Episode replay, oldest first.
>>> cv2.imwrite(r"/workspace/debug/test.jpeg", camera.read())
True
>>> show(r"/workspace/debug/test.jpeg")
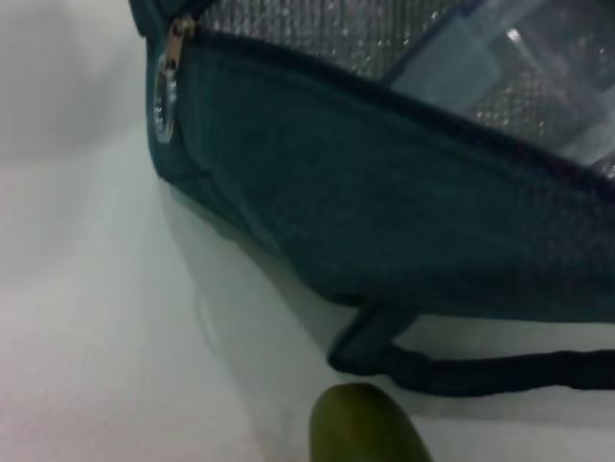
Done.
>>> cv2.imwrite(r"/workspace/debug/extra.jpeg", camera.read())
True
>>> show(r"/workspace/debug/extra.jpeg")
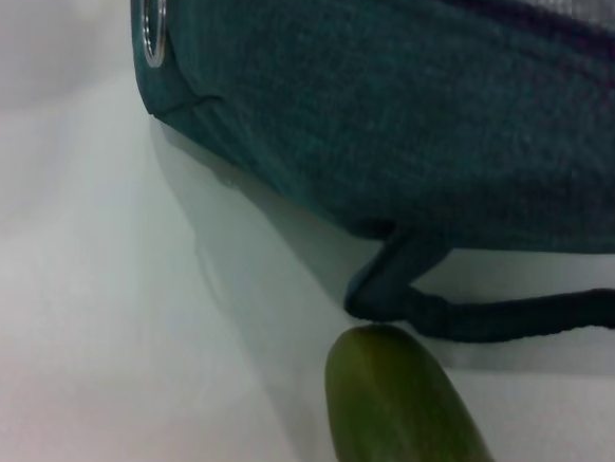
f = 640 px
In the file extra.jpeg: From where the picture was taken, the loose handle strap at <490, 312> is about 23.6 cm away.
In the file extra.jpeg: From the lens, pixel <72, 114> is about 26.8 cm away.
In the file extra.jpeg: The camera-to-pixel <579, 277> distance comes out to 26.5 cm.
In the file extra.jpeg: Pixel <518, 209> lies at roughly 14.0 cm from the camera.
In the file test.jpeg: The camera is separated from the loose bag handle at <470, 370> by 25.9 cm.
